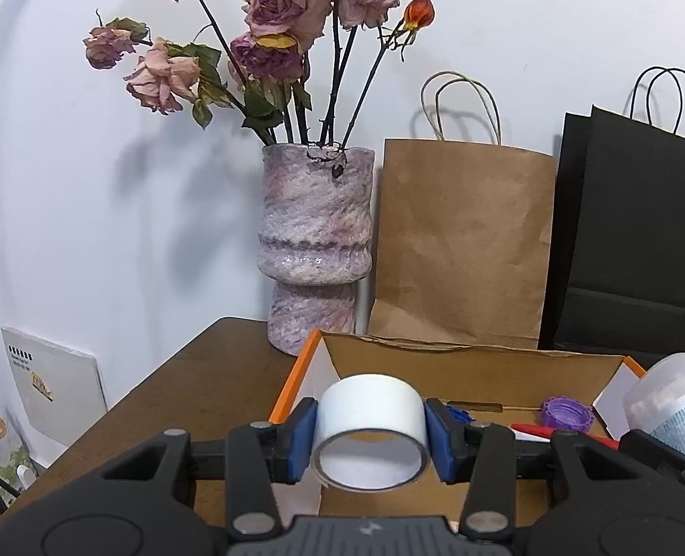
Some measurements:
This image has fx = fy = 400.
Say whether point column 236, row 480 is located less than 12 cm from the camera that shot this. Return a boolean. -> True
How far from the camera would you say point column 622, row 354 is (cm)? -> Around 37.0 cm
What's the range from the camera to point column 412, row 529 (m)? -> Around 0.054 m
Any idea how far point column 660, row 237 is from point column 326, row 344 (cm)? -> Around 38.4 cm
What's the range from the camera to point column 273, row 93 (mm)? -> Around 379 mm
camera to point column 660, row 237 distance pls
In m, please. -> Around 0.336 m
